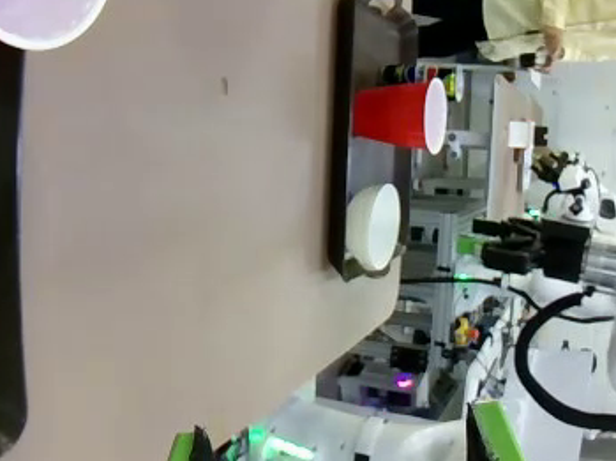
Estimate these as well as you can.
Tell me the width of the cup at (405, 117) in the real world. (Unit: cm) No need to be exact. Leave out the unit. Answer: 8
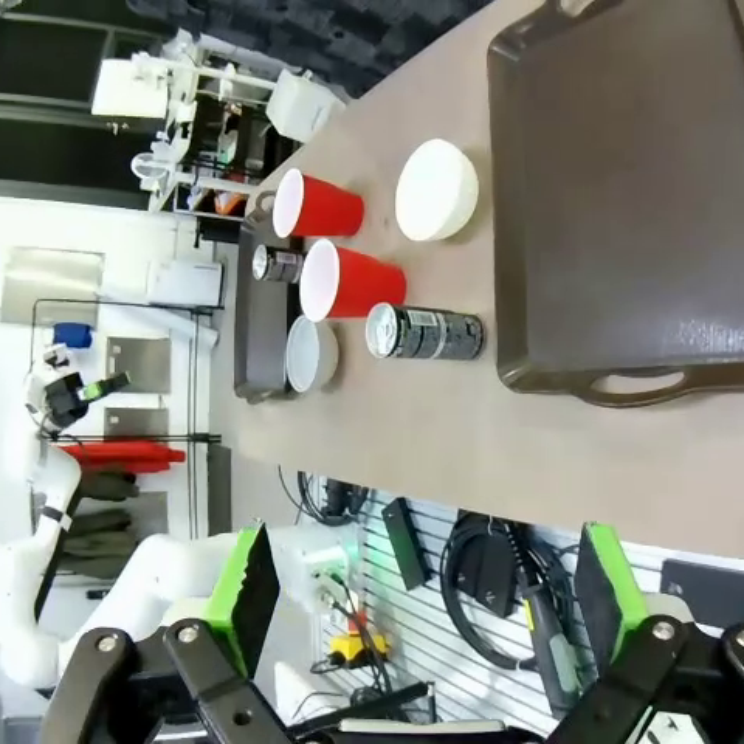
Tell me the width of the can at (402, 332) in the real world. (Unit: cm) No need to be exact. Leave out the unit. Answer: 5
